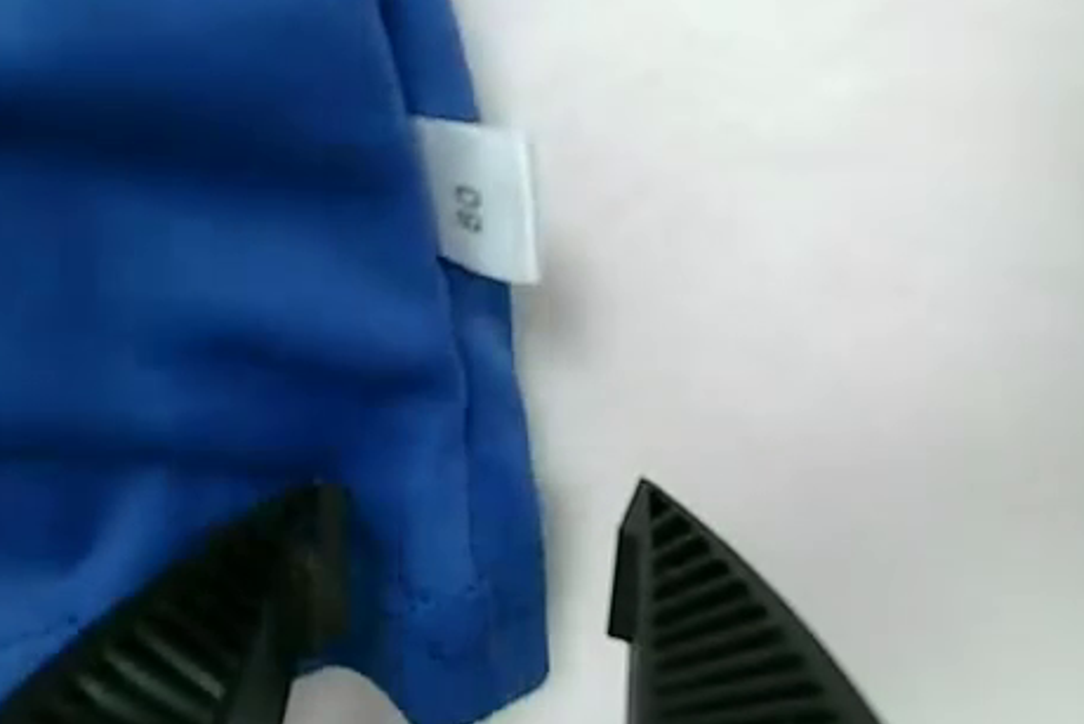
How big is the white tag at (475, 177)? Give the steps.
Actual size ≈ 1.8 cm
Edge pixels: (470, 123), (485, 278)
Size in pixels = √((485 − 470)² + (278 − 123)²) = 156 px
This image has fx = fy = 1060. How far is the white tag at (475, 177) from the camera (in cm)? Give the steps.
Depth = focal length × actual size / size in pixels = 1060 × 1.8 / 156 = 12.2 cm
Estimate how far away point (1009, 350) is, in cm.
12.6
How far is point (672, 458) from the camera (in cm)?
13.4
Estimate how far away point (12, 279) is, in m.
0.117
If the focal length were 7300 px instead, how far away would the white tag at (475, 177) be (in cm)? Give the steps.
Depth = focal length × actual size / size in pixels = 7300 × 1.8 / 156 = 84.2 cm
